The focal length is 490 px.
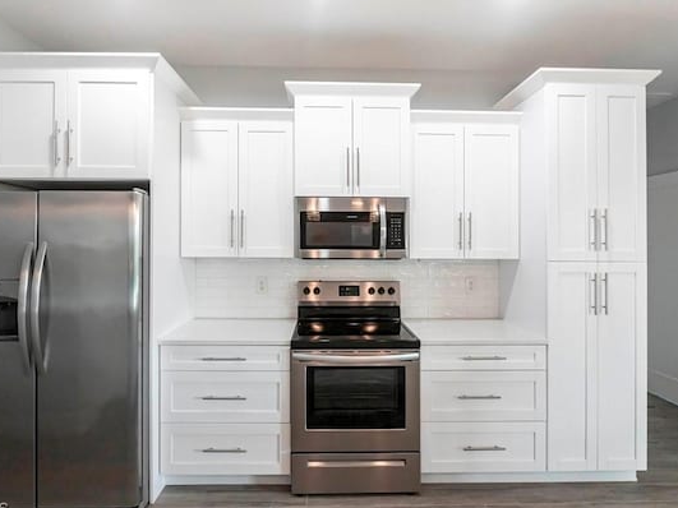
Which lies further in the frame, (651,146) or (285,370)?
(651,146)

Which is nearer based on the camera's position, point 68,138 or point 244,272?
point 68,138

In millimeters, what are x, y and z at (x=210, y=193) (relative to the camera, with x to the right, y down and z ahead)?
(-844, -397, 3187)

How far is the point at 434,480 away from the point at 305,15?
281cm

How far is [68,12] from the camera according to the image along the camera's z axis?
2.77 meters

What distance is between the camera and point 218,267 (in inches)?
138

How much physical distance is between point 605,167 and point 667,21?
94 centimetres

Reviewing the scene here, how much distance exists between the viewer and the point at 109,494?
2.48 metres

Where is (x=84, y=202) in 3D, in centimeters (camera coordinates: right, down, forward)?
(-128, -26, 245)

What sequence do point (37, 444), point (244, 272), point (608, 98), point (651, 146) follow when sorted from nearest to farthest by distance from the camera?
1. point (37, 444)
2. point (608, 98)
3. point (244, 272)
4. point (651, 146)

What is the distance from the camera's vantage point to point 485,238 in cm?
326

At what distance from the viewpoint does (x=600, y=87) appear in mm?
2896

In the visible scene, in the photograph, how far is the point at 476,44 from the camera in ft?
10.5

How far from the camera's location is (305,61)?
346 cm

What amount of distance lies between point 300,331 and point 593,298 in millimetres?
1738

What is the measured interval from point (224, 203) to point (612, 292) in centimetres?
243

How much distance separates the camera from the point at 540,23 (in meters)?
2.93

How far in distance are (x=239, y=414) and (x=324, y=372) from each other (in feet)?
1.80

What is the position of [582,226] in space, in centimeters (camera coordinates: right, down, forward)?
(142, -16, 289)

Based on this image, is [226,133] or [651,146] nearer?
[226,133]

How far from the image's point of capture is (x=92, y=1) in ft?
8.71

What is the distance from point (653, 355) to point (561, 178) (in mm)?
2916

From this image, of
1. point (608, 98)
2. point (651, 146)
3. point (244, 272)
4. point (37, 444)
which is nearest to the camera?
point (37, 444)
